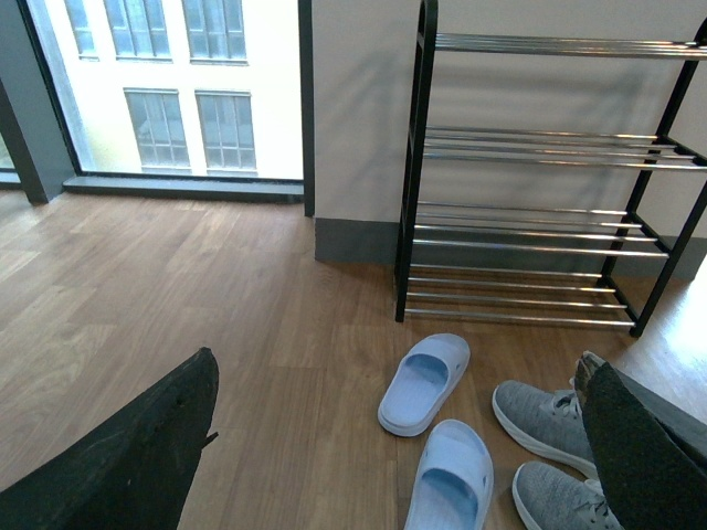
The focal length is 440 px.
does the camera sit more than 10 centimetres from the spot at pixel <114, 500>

no

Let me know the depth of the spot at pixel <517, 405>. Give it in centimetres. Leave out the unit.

66.8

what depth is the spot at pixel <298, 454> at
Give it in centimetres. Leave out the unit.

64.6

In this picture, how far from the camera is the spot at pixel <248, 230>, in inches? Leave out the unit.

49.6

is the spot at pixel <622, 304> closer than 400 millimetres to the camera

no

